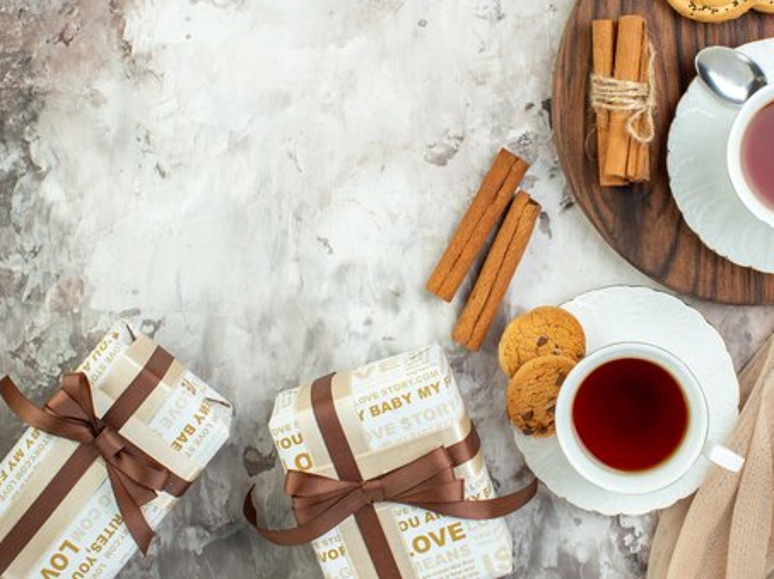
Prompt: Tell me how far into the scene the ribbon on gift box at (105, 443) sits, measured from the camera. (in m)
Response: 0.909 m from the camera.

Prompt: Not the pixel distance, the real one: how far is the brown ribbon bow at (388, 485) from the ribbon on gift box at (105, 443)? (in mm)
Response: Approximately 173 mm.

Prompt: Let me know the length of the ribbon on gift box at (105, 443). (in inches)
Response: It's 5.1 in long.

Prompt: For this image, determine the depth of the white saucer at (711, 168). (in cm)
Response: Its depth is about 90.9 cm.

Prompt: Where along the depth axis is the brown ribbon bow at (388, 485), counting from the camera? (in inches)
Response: The depth is 36.0 in.

